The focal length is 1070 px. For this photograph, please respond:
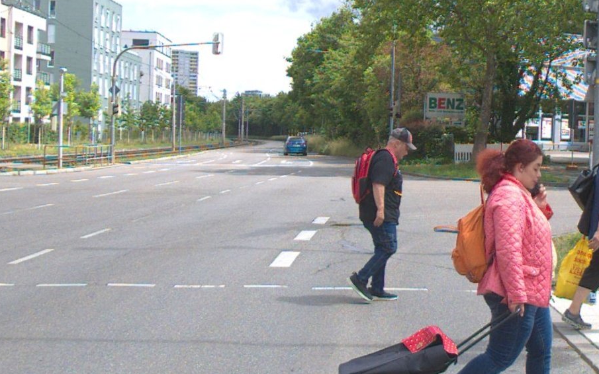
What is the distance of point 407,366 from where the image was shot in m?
5.16

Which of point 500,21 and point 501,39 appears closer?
point 500,21

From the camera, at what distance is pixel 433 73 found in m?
58.8

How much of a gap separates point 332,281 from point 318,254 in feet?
7.48

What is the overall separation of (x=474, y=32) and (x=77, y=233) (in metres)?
33.5

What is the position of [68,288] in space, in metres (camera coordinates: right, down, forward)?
(-2.30, 0.96, 11.00)

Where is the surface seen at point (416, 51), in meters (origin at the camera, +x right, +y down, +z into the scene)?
(5.54, -6.13, 50.21)

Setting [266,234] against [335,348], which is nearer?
[335,348]

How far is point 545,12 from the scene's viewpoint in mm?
47329

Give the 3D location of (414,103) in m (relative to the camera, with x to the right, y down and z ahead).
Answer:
(6.48, -4.48, 59.71)

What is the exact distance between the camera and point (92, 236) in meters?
16.1

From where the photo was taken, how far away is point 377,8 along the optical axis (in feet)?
152

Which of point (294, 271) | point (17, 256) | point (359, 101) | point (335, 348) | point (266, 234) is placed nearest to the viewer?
point (335, 348)

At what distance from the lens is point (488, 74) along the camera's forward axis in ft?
151

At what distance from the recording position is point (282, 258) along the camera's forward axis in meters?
13.5

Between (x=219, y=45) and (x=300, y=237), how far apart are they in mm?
38134

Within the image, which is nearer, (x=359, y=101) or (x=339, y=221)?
(x=339, y=221)

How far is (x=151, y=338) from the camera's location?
8401 mm

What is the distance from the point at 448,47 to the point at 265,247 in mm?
40467

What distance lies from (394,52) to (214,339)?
49968mm

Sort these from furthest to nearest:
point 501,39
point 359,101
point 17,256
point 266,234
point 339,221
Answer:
point 359,101 > point 501,39 > point 339,221 > point 266,234 > point 17,256

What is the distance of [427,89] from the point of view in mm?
58931

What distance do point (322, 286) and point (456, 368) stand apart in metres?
5.82
